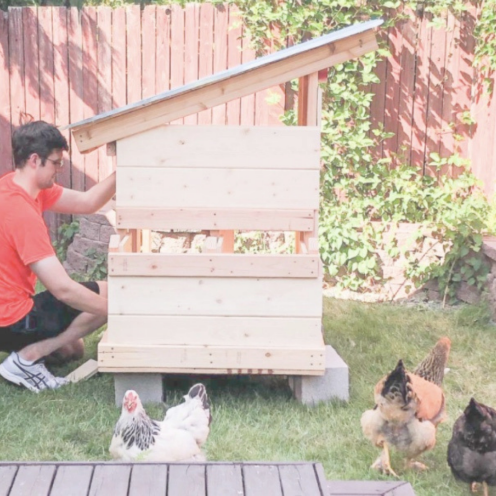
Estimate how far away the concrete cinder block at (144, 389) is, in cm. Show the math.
Edge pixels: (114, 389), (163, 390)
Real span ≈ 26.2 cm
Apparent span = √((163 - 114)² + (390 - 389)²) = 49 px
Focal length ≈ 790 px
Depth = focal length × real span / apparent span = 790 × 26.2 / 49 = 422.4 cm
